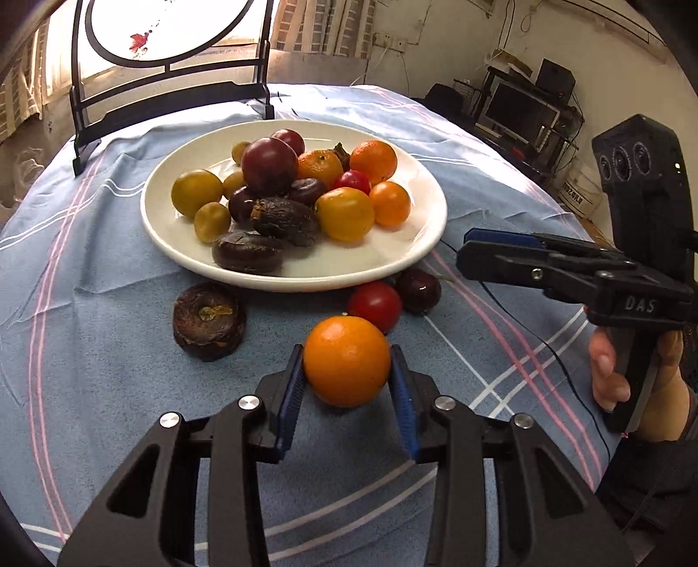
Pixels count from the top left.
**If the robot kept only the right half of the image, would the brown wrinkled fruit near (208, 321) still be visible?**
no

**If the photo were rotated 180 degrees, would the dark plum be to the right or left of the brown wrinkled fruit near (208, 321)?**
left

